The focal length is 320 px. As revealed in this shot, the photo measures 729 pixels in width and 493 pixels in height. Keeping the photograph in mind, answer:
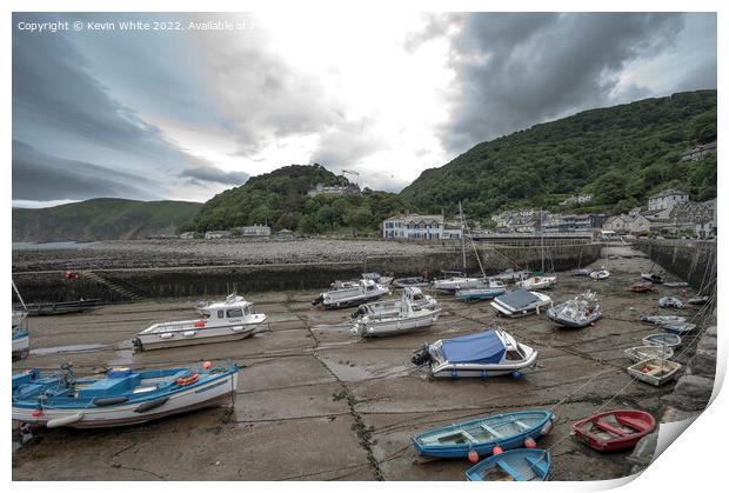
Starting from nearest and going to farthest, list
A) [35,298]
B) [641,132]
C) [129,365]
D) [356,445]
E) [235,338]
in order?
1. [356,445]
2. [129,365]
3. [235,338]
4. [35,298]
5. [641,132]

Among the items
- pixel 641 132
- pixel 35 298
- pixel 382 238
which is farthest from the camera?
pixel 641 132

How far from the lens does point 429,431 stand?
544cm

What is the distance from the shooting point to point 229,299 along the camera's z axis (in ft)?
41.2

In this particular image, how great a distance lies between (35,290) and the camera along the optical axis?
56.9ft

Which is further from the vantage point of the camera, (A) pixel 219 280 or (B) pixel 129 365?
(A) pixel 219 280

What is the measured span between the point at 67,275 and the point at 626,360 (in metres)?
25.8

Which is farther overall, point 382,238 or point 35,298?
point 382,238

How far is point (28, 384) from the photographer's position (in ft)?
20.5

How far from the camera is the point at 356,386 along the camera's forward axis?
25.2ft

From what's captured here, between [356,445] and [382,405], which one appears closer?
[356,445]

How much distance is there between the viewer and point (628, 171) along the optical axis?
67.1 m

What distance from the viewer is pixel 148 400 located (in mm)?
5855

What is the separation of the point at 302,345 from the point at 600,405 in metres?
8.15

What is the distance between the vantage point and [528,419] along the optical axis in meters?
5.73

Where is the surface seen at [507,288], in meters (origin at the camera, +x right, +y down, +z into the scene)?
(9.26, 2.74, 20.62)

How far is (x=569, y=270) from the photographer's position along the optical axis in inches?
1171

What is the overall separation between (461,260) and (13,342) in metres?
24.0

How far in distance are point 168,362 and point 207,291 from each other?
10473 millimetres

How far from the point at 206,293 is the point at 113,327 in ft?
19.3

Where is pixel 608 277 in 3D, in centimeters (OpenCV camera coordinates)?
(1851, 232, 2414)

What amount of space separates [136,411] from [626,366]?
37.4ft

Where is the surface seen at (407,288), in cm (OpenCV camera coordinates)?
(191, 189, 1418)
